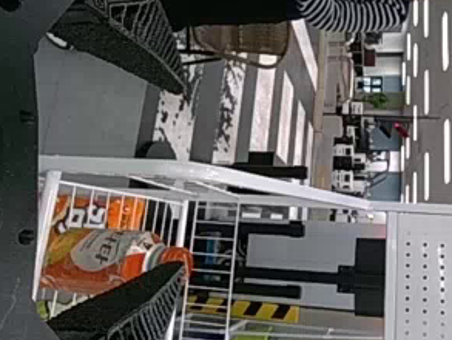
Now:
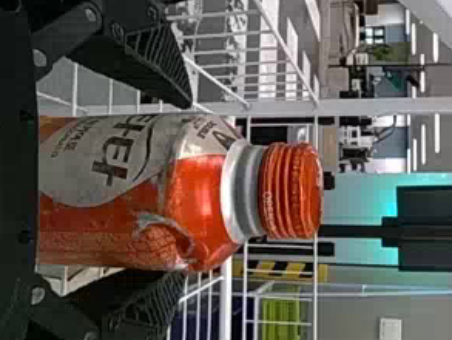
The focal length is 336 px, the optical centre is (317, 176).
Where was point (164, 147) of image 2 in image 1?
[123, 250]
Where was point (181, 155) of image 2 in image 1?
[128, 253]
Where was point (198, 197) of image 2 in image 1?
[133, 267]
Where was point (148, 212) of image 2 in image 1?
[114, 274]
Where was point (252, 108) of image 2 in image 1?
[199, 196]
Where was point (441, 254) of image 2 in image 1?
hidden
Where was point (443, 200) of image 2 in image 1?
hidden
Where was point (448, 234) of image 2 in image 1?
hidden
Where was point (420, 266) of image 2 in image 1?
[372, 311]
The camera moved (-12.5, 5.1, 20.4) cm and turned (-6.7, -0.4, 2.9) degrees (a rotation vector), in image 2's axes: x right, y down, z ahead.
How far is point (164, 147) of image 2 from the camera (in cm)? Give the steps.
In image 1: (123, 250)
Lens distortion: small
Without the rotation = (123, 250) rotated by (6.7, 0.4, -2.9) degrees = (133, 219)
Parallax in y = 219 − 147 = 72 px
Pixels from centre = 219 − 176 = 43 px
Depth = (focal length × move down − pixels from centre × move ahead) ÷ parallax = (336 × 5.1 − 43 × 20.4) ÷ 72 = (1713.6 − 877.2) ÷ 72 = 836.4 ÷ 72 = 11.6 cm
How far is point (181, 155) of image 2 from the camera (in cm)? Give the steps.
In image 1: (128, 253)
Lens distortion: small
Without the rotation = (128, 253) rotated by (6.7, 0.4, -2.9) degrees = (138, 221)
Parallax in y = 221 − 155 = 66 px
Pixels from centre = 221 − 176 = 45 px
Depth = (focal length × move down − pixels from centre × move ahead) ÷ parallax = (336 × 5.1 − 45 × 20.4) ÷ 66 = (1713.6 − 918) ÷ 66 = 795.6 ÷ 66 = 12.1 cm
